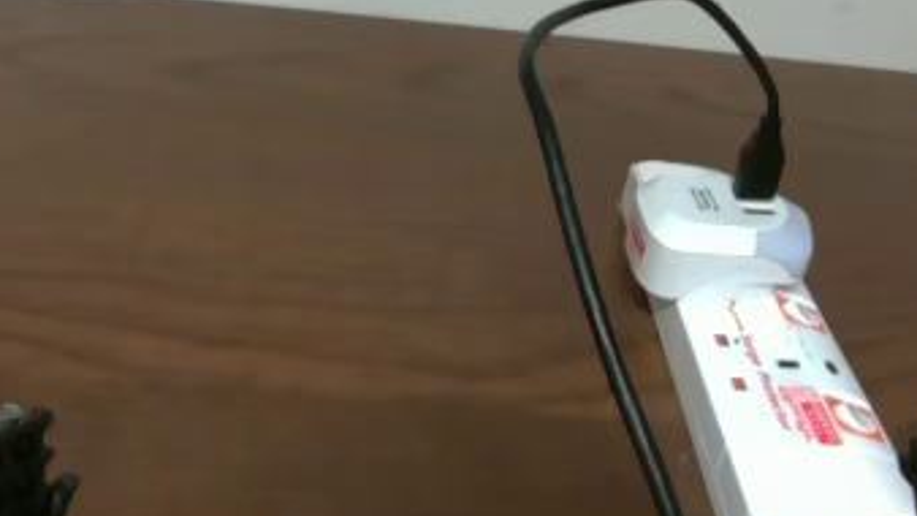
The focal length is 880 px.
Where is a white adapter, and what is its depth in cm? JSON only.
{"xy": [796, 457], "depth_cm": 27.5}
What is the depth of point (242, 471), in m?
0.281
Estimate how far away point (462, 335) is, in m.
0.345
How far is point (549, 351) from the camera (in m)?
0.342
